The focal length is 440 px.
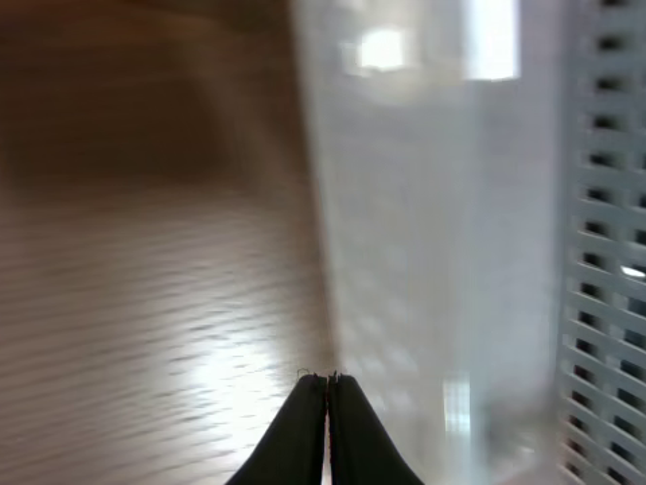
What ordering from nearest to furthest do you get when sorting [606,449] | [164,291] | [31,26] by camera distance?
[31,26], [164,291], [606,449]

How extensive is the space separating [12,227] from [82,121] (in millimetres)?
35

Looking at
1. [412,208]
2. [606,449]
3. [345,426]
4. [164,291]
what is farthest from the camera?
[606,449]

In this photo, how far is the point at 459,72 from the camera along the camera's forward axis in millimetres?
153

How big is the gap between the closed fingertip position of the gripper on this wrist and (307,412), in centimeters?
2.2

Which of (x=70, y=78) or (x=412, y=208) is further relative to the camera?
(x=412, y=208)

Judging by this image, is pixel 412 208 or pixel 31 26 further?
pixel 412 208

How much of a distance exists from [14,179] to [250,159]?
65mm

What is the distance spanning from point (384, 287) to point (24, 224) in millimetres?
117

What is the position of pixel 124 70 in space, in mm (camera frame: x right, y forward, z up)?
(-55, 120, 47)

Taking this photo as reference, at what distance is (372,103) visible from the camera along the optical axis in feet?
0.474

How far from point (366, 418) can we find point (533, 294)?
0.487ft

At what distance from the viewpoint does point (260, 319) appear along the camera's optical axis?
0.153 metres

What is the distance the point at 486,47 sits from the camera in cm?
15.4

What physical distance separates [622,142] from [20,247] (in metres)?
0.201

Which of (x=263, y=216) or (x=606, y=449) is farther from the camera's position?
(x=606, y=449)

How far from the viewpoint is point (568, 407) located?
208mm

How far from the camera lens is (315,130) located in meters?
0.143

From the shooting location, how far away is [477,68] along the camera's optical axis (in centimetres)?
15.5

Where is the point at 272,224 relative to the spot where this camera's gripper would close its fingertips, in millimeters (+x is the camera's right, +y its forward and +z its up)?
(-16, 50, 40)

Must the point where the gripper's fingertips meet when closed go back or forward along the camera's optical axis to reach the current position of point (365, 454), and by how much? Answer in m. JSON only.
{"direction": "back", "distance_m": 0.035}

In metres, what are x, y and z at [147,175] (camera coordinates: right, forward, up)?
(-0.052, 0.129, 0.020)

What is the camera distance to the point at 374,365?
173mm

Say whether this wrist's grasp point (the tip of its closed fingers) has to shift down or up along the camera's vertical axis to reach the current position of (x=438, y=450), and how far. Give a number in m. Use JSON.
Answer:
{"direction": "down", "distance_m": 0.061}

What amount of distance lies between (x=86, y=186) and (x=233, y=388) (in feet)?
0.272

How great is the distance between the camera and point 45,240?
123 mm

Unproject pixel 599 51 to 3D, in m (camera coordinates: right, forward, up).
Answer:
(0.101, 0.158, 0.069)
